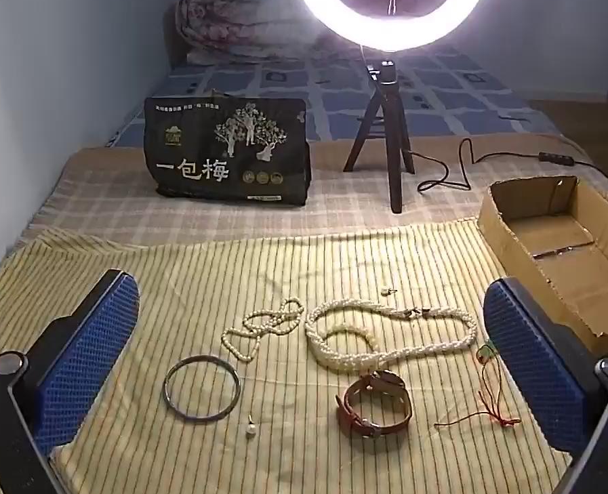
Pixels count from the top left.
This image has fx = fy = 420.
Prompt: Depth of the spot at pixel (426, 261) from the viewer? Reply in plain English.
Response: I'd estimate 19.1 inches.

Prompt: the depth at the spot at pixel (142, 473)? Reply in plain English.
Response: It's about 11.5 inches away.

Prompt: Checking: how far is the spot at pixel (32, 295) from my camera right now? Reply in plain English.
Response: About 16.8 inches from the camera.

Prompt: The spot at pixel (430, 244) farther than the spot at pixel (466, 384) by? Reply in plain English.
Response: 6.0 inches.

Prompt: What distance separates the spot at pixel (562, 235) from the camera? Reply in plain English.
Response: Approximately 19.3 inches.

